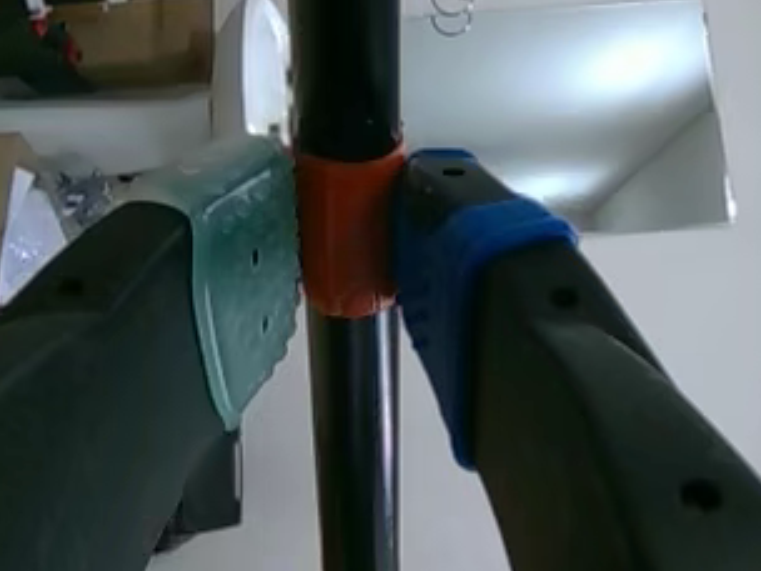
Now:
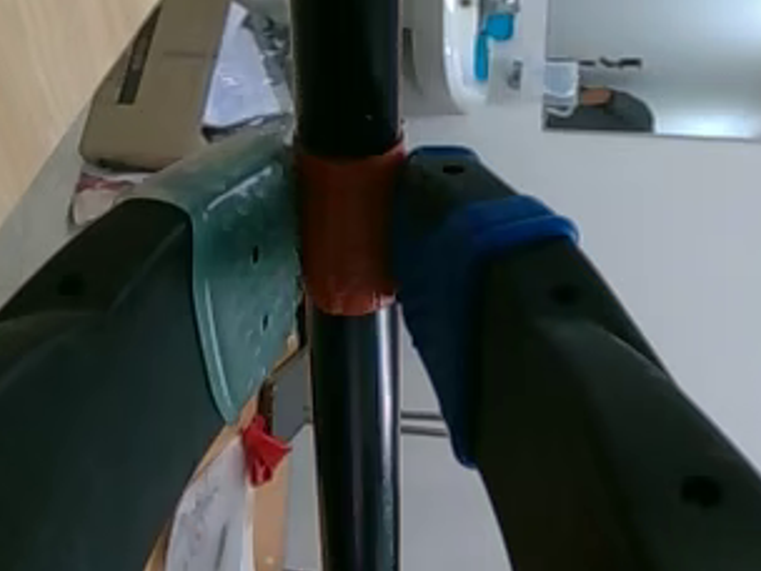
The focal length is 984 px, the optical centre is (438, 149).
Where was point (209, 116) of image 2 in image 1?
[1, 299]
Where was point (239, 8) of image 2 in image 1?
[24, 174]
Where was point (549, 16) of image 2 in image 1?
hidden
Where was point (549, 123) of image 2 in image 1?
hidden
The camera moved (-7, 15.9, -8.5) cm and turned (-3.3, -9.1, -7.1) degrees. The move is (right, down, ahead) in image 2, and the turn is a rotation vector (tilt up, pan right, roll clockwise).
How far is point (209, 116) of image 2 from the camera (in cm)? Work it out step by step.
Match in image 1: (1, 299)
Lens distortion: small
With the camera's turn undone = (1, 299) rotated by (3.3, 9.1, 7.1) degrees = (168, 192)
Disparity in y = 192 − 116 = 76 px
Pixels from centre = 192 − 149 = 43 px
Depth = (focal length × move down − pixels from centre × move ahead) ÷ disparity = (984 × 15.9 − 43 × (-8.5)) ÷ 76 = (15645.6 − (-365.5)) ÷ 76 = 16011.1 ÷ 76 = 210.7 cm
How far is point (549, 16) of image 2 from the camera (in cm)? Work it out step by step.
Match in image 1: hidden, so can't triangulate
Depth by eye ≈ 255.7 cm
